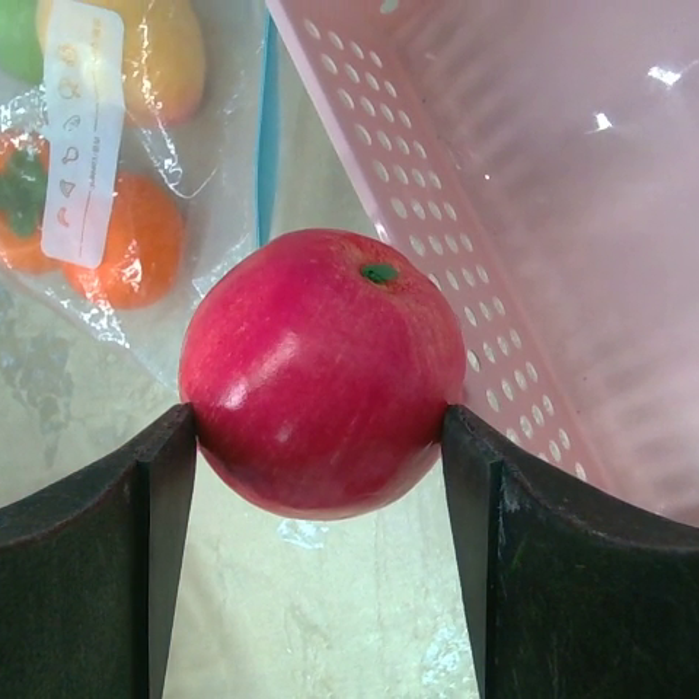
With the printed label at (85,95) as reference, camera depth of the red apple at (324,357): closer.
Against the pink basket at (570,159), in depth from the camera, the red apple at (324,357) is closer.
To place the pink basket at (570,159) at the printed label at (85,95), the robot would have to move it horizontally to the left in the image.
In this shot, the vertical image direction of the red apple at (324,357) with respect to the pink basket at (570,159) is down.
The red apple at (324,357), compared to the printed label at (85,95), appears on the right side in the image.
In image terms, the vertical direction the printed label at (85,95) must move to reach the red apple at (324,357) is down.
